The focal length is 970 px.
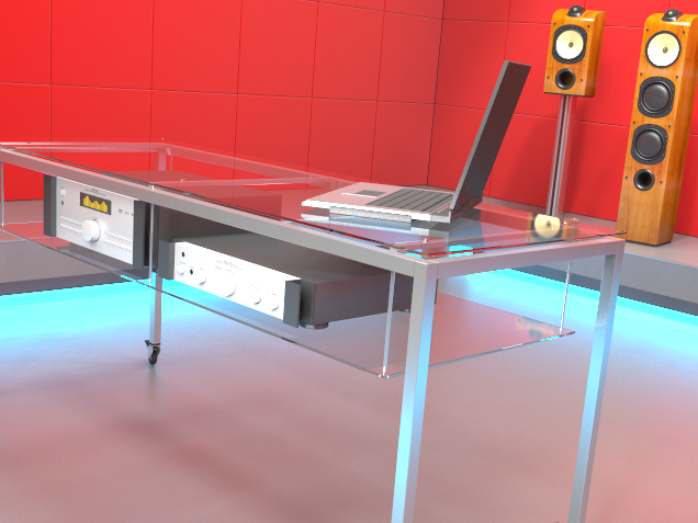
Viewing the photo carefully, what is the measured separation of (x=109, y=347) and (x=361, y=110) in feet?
9.28

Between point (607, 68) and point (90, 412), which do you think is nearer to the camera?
point (90, 412)

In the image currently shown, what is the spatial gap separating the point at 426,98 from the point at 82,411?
383 cm

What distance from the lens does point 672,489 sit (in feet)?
7.67

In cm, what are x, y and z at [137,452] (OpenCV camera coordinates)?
(-51, 46, 235)

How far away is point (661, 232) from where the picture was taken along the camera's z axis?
174 inches

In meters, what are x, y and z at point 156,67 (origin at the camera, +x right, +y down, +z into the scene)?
(-0.90, -0.91, 4.65)

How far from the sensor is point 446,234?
1.60 meters

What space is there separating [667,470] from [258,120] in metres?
3.22

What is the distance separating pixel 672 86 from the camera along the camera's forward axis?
4.28 m

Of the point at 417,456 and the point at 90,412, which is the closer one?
the point at 417,456

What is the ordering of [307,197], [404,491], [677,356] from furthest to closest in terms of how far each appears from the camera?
[677,356]
[307,197]
[404,491]

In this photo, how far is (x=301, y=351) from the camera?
326cm

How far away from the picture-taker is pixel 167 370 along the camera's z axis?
9.75 ft

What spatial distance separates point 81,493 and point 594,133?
3823mm

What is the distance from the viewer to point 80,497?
2091 millimetres

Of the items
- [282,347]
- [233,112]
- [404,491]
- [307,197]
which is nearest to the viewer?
[404,491]

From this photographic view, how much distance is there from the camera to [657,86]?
432cm

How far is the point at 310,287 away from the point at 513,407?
4.37 ft

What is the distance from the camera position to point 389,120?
18.9 feet

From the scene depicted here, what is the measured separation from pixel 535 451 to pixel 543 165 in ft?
10.4

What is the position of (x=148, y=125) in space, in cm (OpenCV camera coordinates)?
(-94, -64, 468)

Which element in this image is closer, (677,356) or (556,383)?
(556,383)
